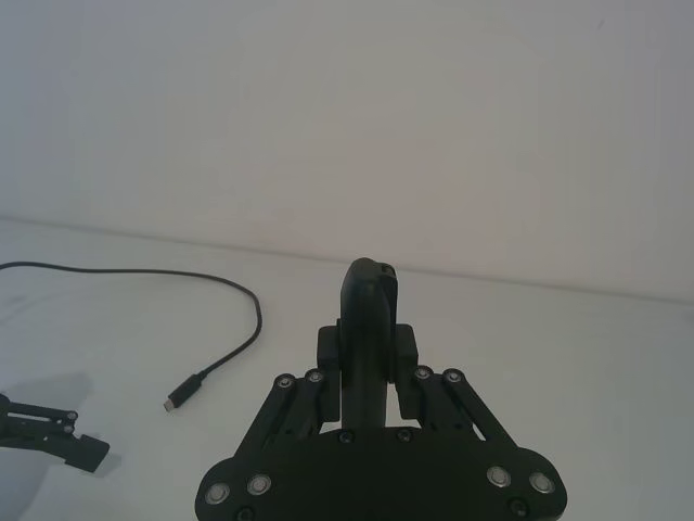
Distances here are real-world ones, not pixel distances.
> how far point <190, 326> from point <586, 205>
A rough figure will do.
18 inches.
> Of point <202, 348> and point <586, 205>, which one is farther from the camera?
Point <586, 205>.
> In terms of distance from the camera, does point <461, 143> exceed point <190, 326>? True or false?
True.
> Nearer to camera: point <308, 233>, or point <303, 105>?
Point <303, 105>.
